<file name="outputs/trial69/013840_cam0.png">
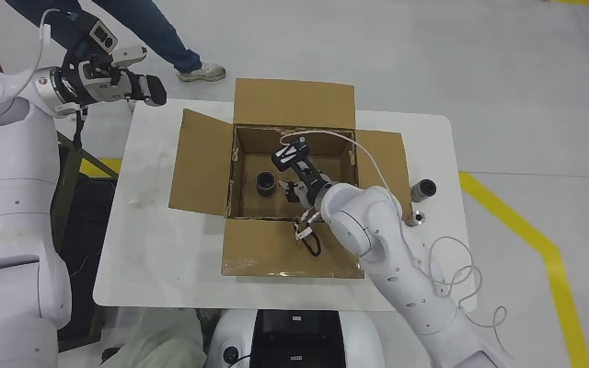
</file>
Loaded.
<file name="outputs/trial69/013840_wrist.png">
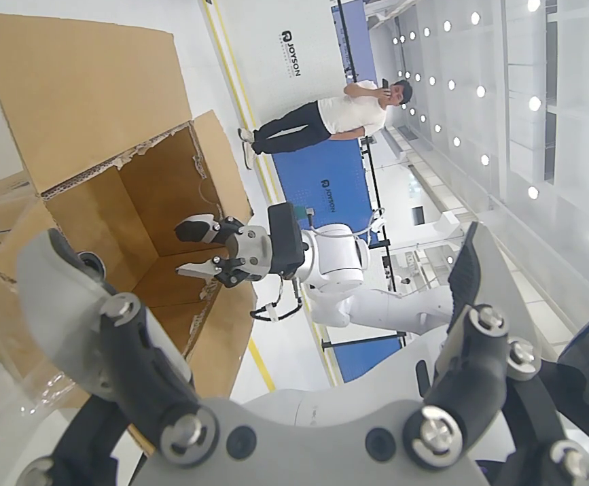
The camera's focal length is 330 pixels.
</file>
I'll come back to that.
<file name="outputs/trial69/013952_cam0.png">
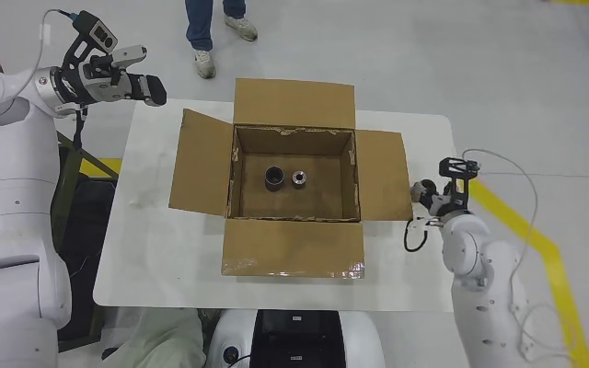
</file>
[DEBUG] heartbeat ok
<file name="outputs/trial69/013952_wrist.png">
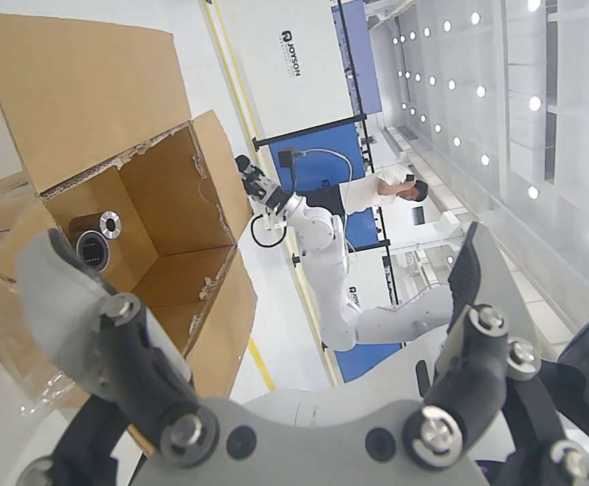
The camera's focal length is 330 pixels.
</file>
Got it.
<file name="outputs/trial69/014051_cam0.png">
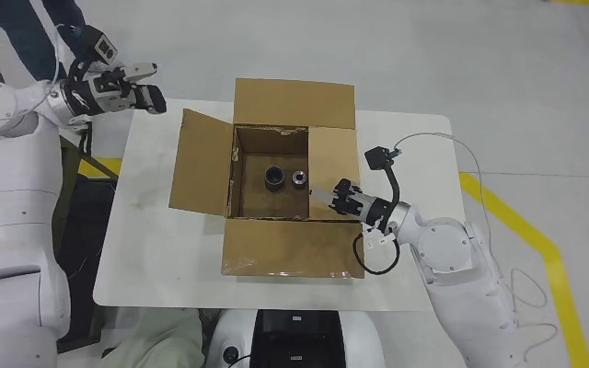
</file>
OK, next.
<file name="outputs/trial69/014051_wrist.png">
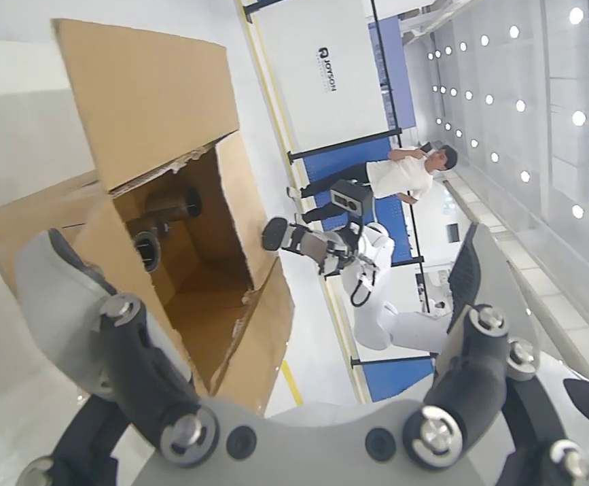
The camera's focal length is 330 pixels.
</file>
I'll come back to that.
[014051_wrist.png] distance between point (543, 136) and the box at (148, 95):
7.577 meters
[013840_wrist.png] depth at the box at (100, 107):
0.289 meters
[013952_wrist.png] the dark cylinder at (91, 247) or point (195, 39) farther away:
point (195, 39)
